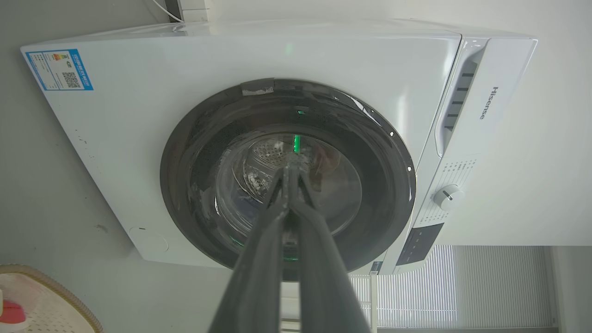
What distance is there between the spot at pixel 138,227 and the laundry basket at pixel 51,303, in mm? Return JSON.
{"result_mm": 256}

